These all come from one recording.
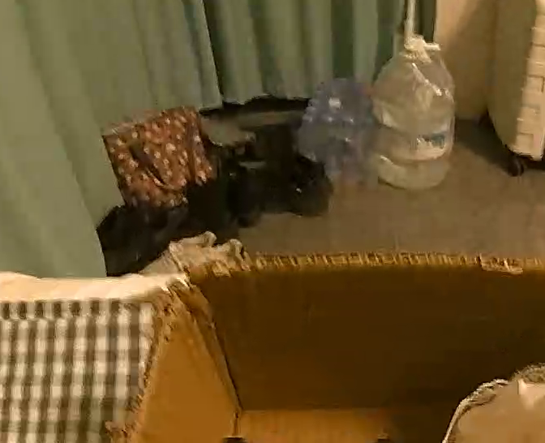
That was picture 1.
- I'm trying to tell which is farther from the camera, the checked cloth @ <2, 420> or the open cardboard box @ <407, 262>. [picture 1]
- the checked cloth
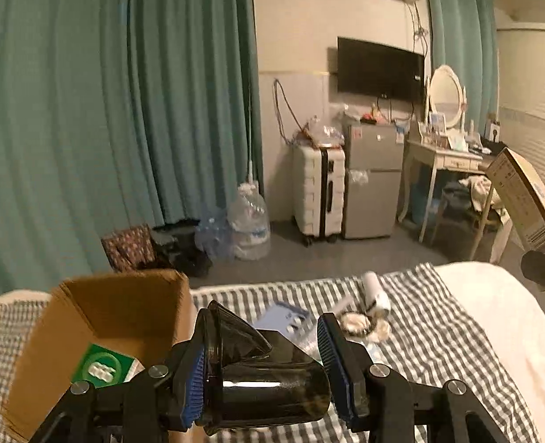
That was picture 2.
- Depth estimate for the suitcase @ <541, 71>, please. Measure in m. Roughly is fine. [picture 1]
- 1.3 metres
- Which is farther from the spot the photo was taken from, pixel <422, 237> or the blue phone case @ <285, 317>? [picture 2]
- pixel <422, 237>
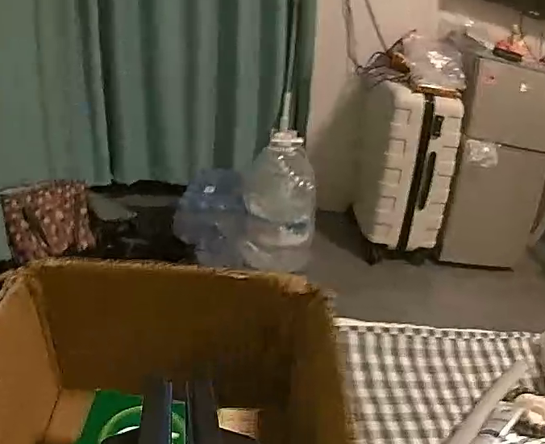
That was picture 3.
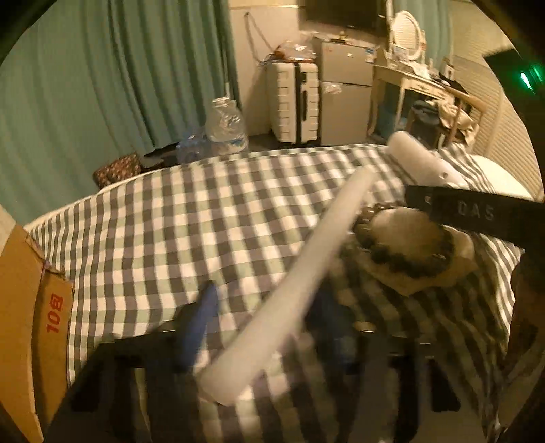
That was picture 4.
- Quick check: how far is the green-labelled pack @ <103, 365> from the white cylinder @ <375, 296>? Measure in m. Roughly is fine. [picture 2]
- 0.4 metres
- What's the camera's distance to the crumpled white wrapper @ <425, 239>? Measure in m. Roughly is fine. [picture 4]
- 0.1 metres
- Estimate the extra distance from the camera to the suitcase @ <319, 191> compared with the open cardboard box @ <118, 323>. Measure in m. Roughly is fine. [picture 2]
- 1.2 metres
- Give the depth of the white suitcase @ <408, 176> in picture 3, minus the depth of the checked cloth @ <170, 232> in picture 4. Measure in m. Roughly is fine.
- 1.5 metres
